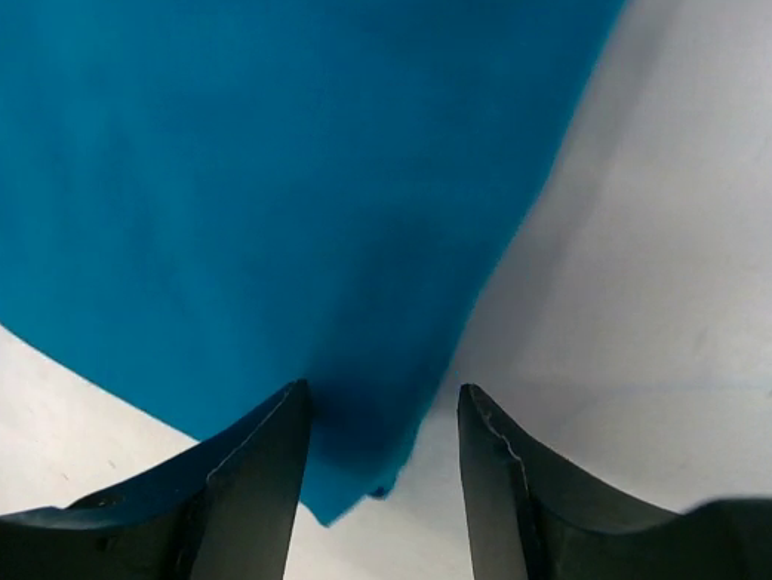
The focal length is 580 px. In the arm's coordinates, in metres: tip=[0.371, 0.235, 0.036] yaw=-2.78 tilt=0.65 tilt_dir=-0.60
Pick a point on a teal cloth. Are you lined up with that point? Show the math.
Teal cloth: at (224, 183)
Where the gripper would land if lowered vertically: (397, 382)
Error right in the picture ≈ -0.049 m
Error up in the picture ≈ 0.051 m
Picture right, in the arm's axes = (cos(yaw), sin(yaw)) = (cos(-2.78), sin(-2.78)) = (-0.935, -0.354)
Picture up, in the arm's axes = (-sin(yaw), cos(yaw)) = (0.354, -0.935)
Move = error right × picture right + error up × picture up = -0.049 × (-0.935, -0.354) + 0.051 × (0.354, -0.935) = (0.064, -0.030) m
New position = tip + move = (0.371, 0.235) + (0.064, -0.030) = (0.435, 0.205) m
Distance to move = √(0.064² + (-0.030)²) = 0.071 m
Lined up (within 0.02 m)? 0.071 ≥ 0.02, so no
